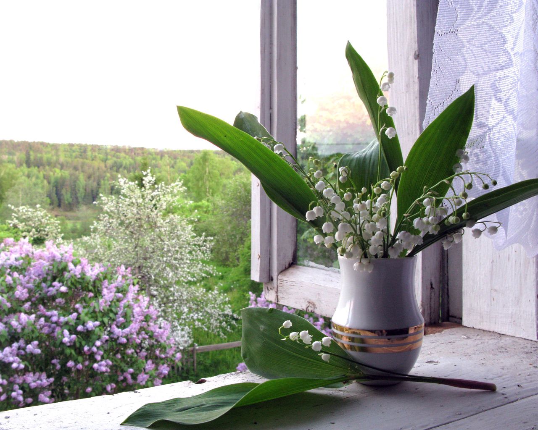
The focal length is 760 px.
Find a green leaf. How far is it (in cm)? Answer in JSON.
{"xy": [218, 401], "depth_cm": 62.8}
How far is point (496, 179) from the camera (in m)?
0.722
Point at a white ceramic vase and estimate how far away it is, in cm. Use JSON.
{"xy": [380, 315], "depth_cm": 67.6}
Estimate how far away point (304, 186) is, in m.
0.694
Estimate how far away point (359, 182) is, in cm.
72.9
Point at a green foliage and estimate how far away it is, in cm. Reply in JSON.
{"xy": [372, 106], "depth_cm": 71.1}
